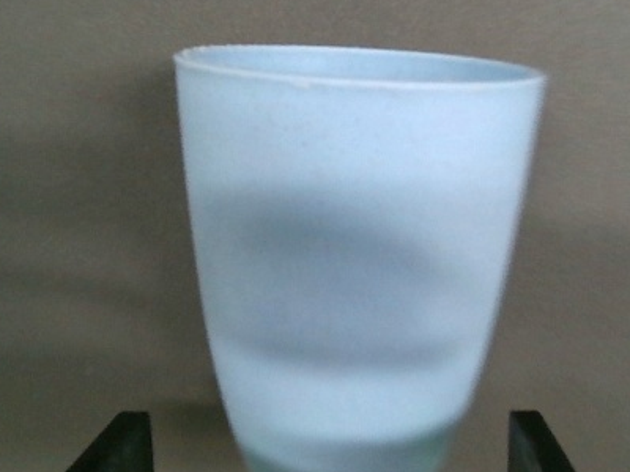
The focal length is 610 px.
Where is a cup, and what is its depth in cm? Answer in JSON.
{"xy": [356, 175], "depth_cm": 12.0}
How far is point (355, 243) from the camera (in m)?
0.13
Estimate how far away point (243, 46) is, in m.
0.16
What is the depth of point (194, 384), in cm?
18.9
